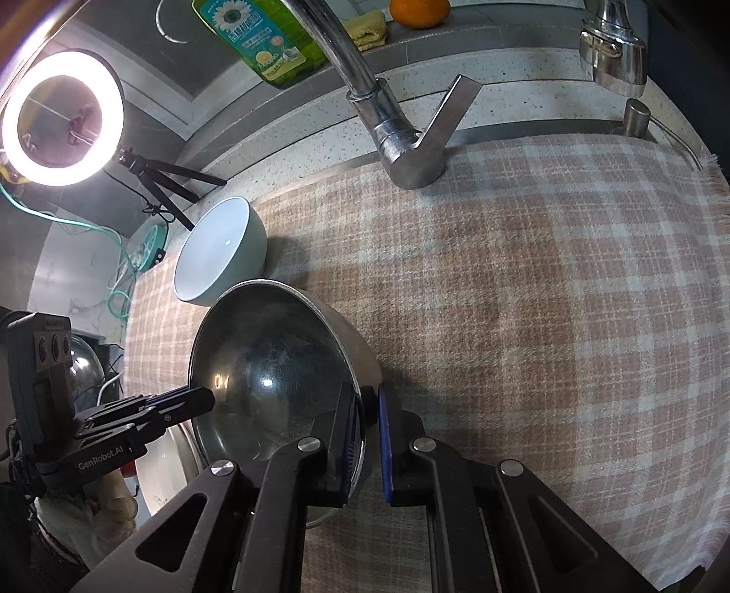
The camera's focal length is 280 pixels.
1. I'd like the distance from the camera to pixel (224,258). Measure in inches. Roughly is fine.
Roughly 10 inches.
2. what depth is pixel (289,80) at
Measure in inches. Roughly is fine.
Roughly 10 inches.
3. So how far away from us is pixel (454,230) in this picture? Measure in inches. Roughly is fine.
Roughly 7 inches.
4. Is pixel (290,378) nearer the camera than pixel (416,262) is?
Yep.
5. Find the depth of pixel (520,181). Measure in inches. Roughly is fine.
Roughly 7 inches.
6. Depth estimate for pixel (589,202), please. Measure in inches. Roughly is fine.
Roughly 6 inches.
